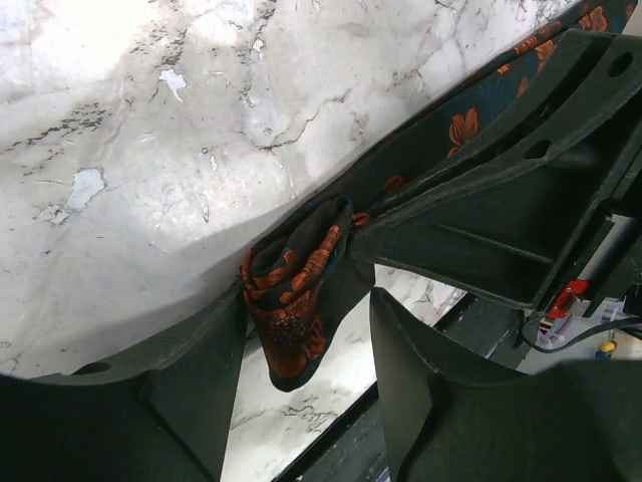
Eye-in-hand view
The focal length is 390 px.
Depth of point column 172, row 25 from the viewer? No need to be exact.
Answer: 12 centimetres
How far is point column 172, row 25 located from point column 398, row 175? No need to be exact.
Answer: 12 centimetres
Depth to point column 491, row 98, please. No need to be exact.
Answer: 24 centimetres
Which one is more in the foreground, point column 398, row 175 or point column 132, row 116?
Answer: Point column 132, row 116
